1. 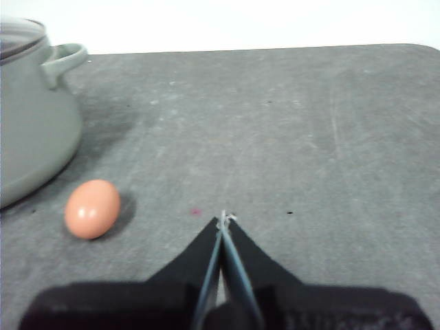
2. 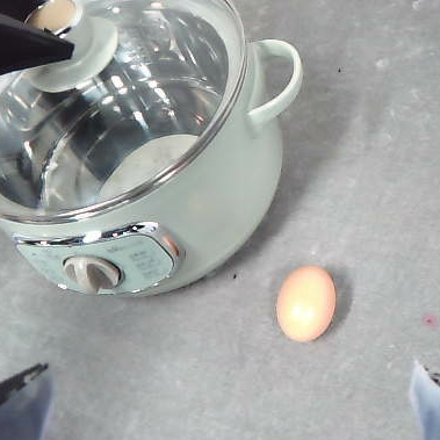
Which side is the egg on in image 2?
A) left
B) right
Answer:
B)
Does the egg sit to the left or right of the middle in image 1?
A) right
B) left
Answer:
B)
